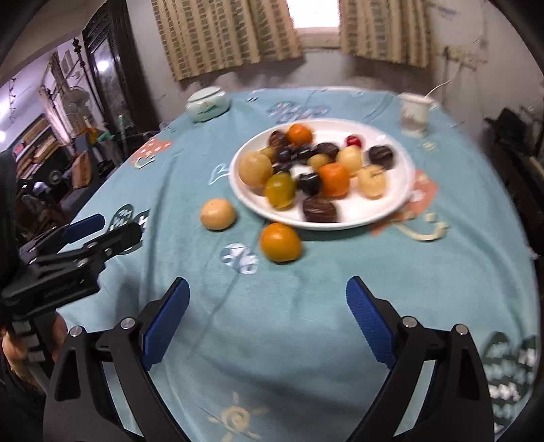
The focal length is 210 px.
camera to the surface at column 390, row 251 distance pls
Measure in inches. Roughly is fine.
7

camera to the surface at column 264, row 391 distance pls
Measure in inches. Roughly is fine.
5

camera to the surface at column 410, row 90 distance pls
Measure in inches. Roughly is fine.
29

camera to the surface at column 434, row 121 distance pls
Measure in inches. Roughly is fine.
14

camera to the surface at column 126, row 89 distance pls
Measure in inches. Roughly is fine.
41

